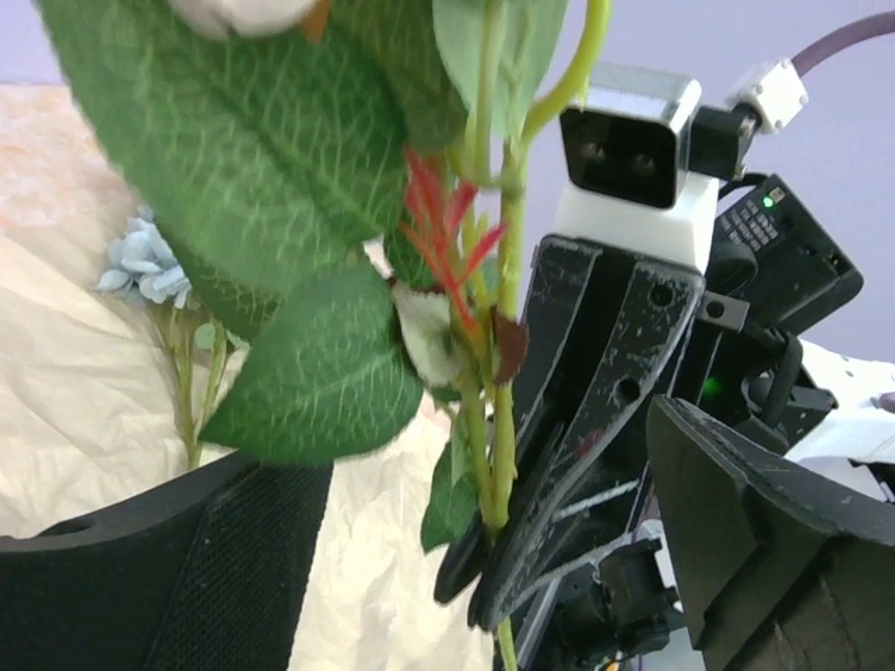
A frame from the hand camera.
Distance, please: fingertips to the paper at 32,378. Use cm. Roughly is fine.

About 42 centimetres

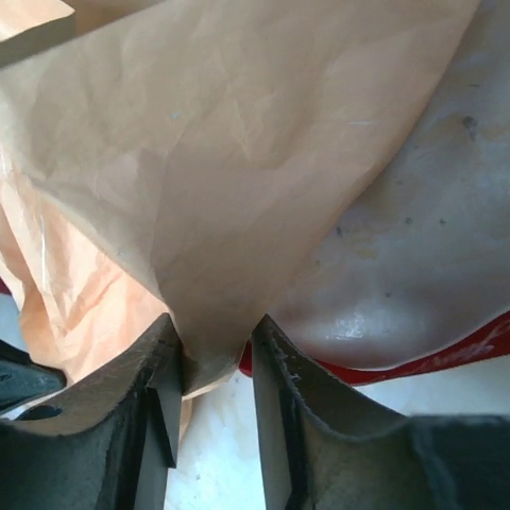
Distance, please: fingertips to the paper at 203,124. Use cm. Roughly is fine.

About 8 centimetres

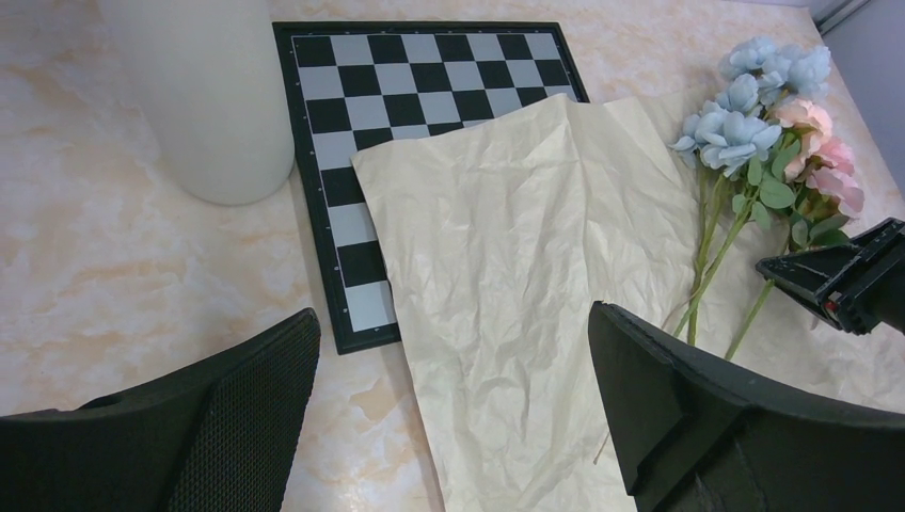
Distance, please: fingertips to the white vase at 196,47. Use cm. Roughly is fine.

About 20 centimetres

